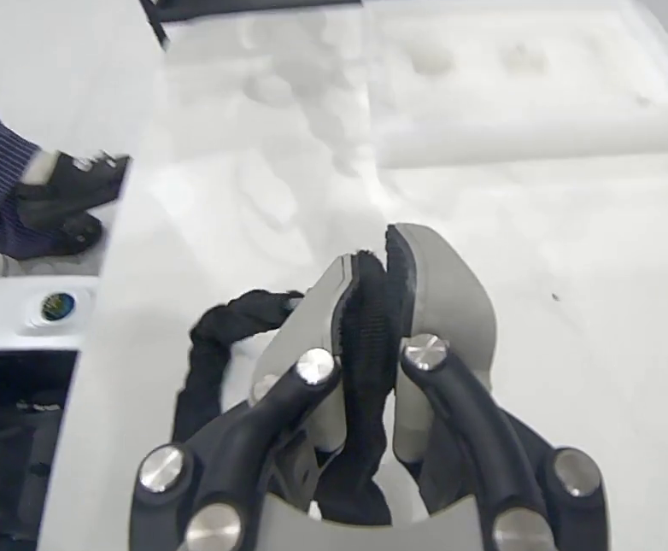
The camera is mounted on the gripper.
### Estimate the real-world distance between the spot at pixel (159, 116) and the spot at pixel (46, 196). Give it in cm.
about 52.6cm

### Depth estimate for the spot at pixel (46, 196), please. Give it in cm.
about 81.0cm

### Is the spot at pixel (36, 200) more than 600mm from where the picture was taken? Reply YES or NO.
YES

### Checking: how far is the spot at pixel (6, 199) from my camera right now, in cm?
about 79.9cm

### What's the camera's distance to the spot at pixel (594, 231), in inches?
about 12.4in

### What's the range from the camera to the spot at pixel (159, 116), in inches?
about 16.8in

